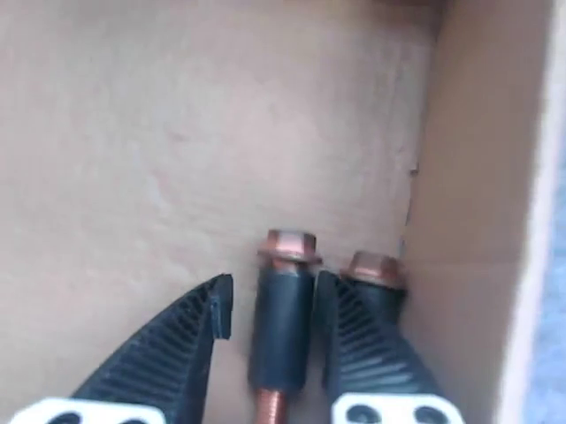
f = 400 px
The range from the camera to the box at pixel (173, 130) is 0.150 m.
Going straight from the copper-coloured hex-head bolt at pixel (374, 268) to the box at pixel (173, 130) covers 0.089 m.
A ruler laid along the copper-coloured hex-head bolt at pixel (374, 268) would read about 0.017 m.
As far as I can tell, the copper-coloured hex-head bolt at pixel (374, 268) is 0.125 m from the camera.
